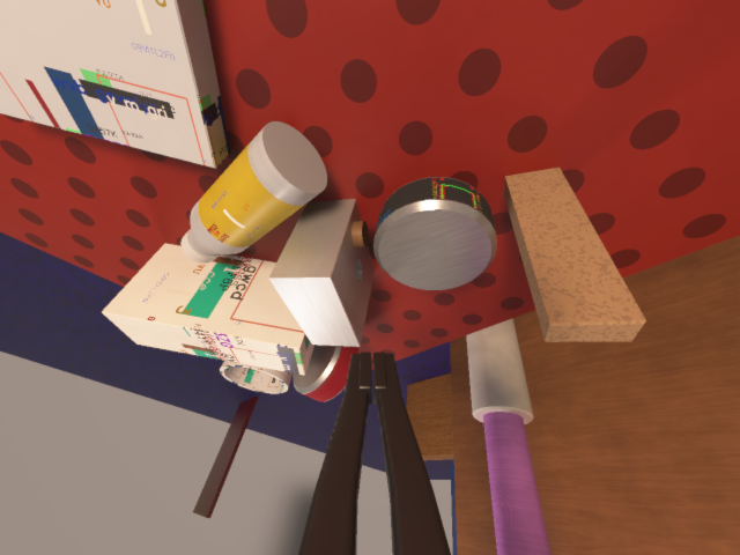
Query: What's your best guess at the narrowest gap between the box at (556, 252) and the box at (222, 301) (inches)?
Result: ~6.7 inches
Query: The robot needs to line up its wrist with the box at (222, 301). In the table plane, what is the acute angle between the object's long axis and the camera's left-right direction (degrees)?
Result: ~5°
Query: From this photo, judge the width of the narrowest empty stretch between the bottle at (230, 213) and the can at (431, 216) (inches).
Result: ~1.7 inches
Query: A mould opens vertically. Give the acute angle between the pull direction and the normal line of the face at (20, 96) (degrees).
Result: ~0°
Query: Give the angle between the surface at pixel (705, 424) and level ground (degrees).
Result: ~90°
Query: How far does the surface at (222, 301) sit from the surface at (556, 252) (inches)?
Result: ~9.8 inches
